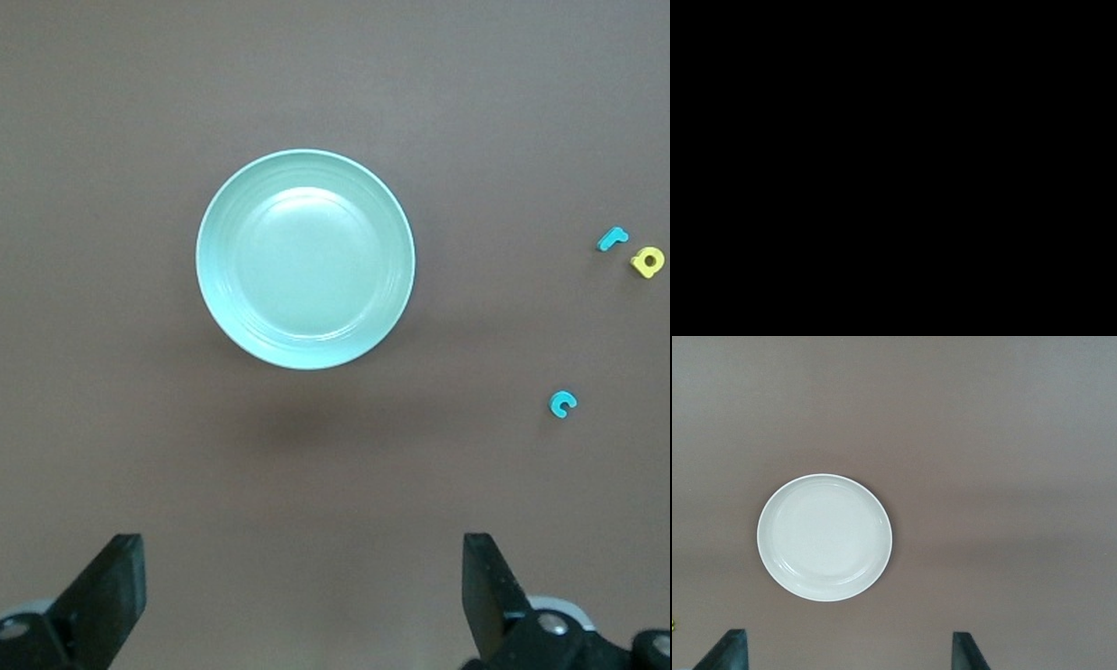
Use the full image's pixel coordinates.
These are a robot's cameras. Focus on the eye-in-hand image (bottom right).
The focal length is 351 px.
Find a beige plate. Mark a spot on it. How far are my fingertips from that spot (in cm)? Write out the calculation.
Where the fingertips would meet: at (853, 639), depth: about 16.4 cm
Beige plate: at (825, 536), depth: about 53.5 cm
Ahead = object depth - fingertip depth = 53.5 - 16.4 = 37.1 cm
Right of the fingertips: about -6.6 cm
Down from the fingertips: about -2.3 cm
Distance = sqrt(ahead^2 + right^2 + down^2) = sqrt(37.1^2 + (-6.6)^2 + (-2.3)^2) = 37.8 cm
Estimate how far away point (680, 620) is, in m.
0.58
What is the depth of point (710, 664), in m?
0.12
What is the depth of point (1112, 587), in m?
0.57
